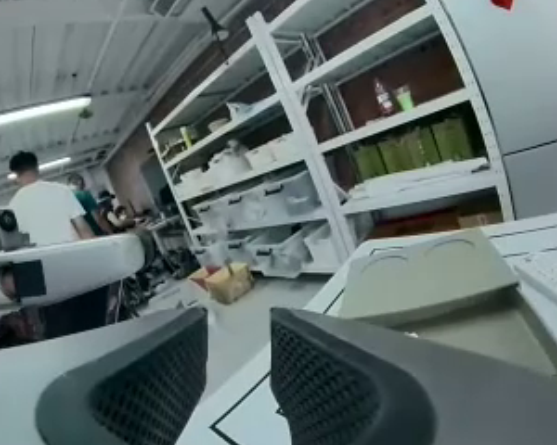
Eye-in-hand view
Input: How far is the spot at <238, 121> from where the picture was taken?
a. 3.2 ft
b. 6.6 ft
c. 1.6 ft
Output: b
Input: Is the spot at <106, 203> nearer to the camera than the spot at <6, 101>, or the other way round?
a. the spot at <106, 203>
b. the spot at <6, 101>
Output: b
Input: Depth to the spot at <364, 106>, please.
a. 1.5 ft
b. 3.1 ft
c. 6.5 ft
d. 0.7 ft
Output: c
Input: What is the true 3D distance from the spot at <238, 121> to the spot at <56, 115>?
a. 10.8 ft
b. 23.2 ft
Output: a
Input: How far off is the spot at <281, 214> from whoever took this picture?
a. 1.6 ft
b. 7.0 ft
c. 0.8 ft
d. 3.4 ft
Output: b
Input: Taking depth into account, what's the distance between the spot at <281, 214> and the spot at <6, 101>?
a. 11.2 ft
b. 19.9 ft
Output: a
Input: Less than 21 ft from the camera: is that where the spot at <56, 115> is?
a. No
b. Yes
Output: b
